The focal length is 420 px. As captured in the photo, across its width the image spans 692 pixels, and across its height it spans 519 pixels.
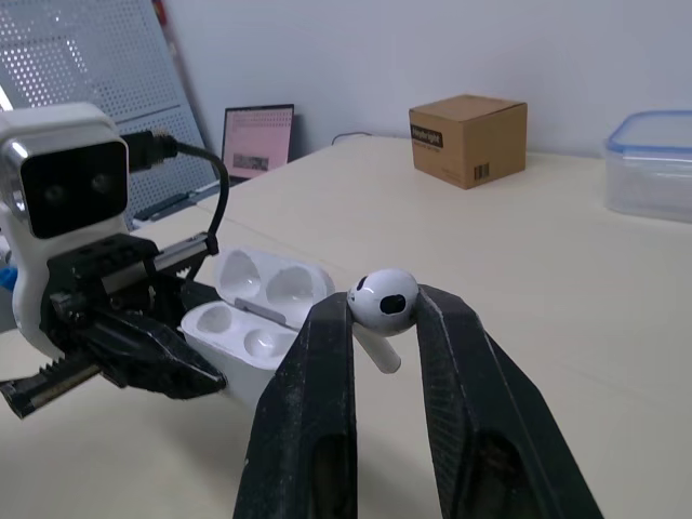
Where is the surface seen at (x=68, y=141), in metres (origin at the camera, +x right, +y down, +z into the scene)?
(-0.105, -0.045, 0.156)

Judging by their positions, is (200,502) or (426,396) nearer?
(426,396)

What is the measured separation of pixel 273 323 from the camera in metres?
0.133

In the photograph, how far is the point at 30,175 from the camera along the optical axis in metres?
0.149

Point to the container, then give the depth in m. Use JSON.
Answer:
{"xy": [649, 178], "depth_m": 0.405}

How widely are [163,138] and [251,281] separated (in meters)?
0.088

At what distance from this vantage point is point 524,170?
1.977 ft

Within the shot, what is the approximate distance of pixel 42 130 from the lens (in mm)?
154

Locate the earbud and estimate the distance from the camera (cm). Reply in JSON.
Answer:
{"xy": [383, 300], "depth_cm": 9.5}

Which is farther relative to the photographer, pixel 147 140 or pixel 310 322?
pixel 147 140

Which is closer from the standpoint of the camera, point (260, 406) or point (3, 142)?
point (260, 406)

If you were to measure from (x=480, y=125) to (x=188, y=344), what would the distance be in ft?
1.575

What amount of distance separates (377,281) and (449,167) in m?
0.518

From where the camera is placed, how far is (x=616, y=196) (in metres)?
0.440

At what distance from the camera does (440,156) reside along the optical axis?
58.6 cm

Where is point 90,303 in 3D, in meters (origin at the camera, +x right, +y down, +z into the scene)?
(-0.104, 0.017, 0.168)

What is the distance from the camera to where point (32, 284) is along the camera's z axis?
0.562 ft

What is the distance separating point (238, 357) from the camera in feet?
0.389
